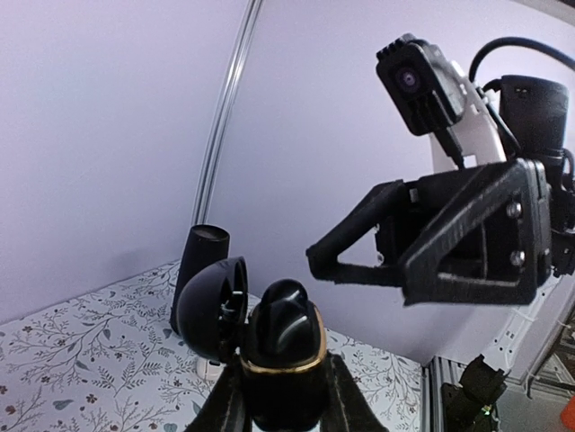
the spot at pixel (96, 283) camera range: 22.5 inches.
the spot at pixel (141, 269) camera range: 27.7 inches.
the glossy black earbud at pixel (287, 311) camera range: 3.1 inches.
the spot at pixel (489, 283) camera range: 4.2 inches.
